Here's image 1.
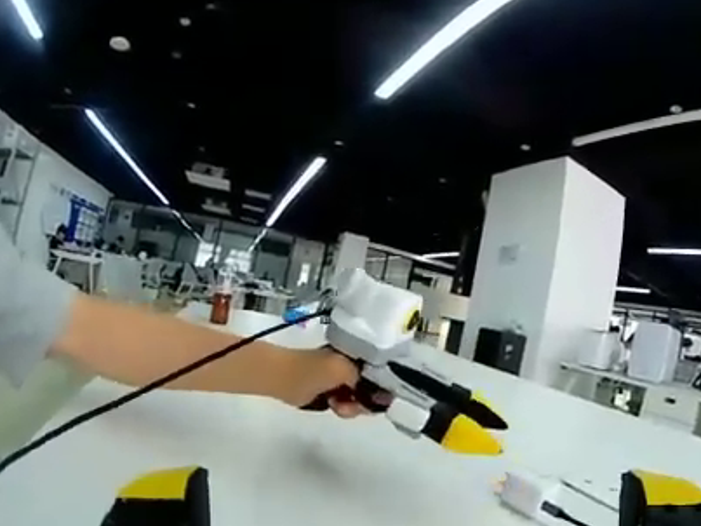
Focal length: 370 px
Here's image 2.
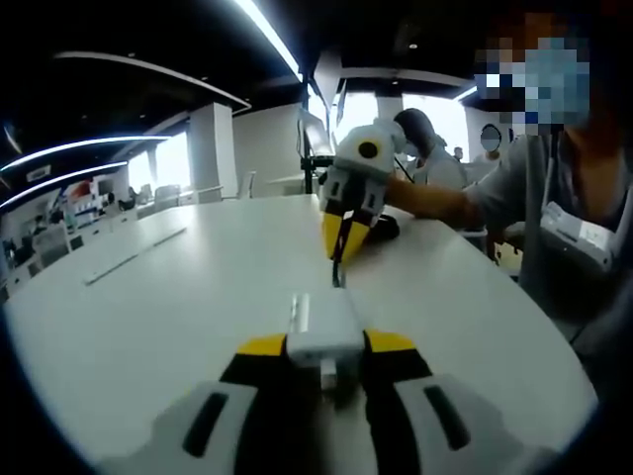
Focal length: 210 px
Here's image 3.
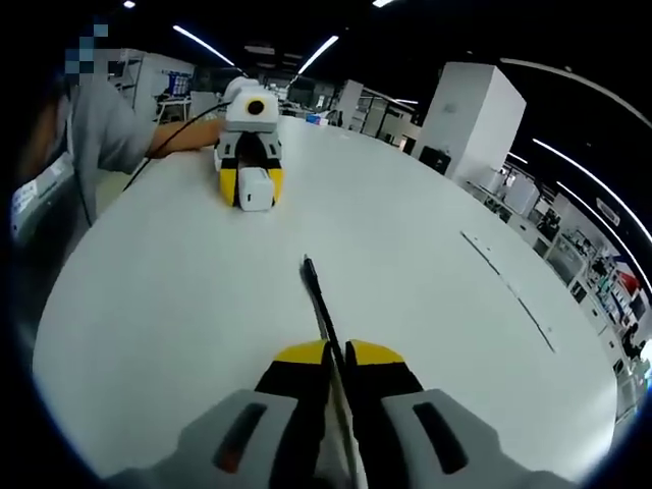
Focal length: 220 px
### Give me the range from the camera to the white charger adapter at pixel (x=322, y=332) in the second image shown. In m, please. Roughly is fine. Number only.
0.09

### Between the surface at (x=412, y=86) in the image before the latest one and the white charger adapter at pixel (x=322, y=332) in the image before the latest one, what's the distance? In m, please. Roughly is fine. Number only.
5.15

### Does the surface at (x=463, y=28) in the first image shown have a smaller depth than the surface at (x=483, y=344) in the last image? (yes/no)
no

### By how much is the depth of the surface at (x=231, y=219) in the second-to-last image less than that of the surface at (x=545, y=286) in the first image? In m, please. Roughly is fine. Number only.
2.22

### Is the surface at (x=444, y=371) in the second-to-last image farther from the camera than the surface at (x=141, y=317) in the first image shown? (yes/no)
no

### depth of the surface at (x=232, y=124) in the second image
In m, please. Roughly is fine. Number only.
4.54

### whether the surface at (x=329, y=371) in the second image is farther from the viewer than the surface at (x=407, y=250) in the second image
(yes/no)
no

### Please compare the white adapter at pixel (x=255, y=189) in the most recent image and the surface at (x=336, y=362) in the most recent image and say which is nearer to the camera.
surface at (x=336, y=362) in the most recent image

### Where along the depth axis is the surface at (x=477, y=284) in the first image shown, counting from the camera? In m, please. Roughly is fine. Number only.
3.56

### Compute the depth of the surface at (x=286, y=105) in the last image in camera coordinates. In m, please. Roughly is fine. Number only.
4.51

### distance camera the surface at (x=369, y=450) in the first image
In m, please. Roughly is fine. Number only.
0.40

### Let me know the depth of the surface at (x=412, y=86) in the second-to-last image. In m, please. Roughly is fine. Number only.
3.40

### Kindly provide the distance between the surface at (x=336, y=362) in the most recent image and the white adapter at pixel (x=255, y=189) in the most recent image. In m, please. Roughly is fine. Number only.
0.18

